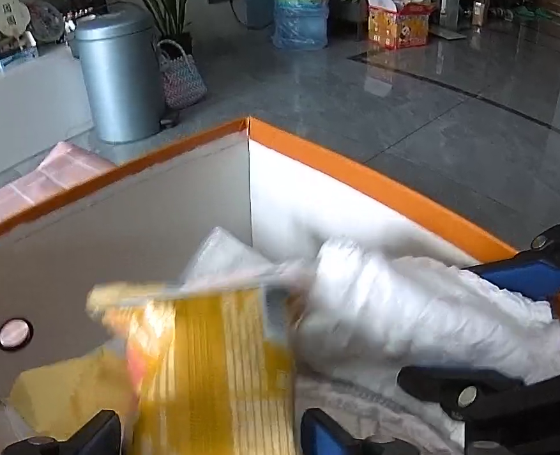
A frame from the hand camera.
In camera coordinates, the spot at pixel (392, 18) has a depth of two hundred thirty-three centimetres.
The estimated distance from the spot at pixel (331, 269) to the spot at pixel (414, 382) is five centimetres.
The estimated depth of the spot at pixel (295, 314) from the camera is seventeen centimetres.
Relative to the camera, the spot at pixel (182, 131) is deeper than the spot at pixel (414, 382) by one hundred thirty-five centimetres.
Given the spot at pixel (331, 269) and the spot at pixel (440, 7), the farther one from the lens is the spot at pixel (440, 7).
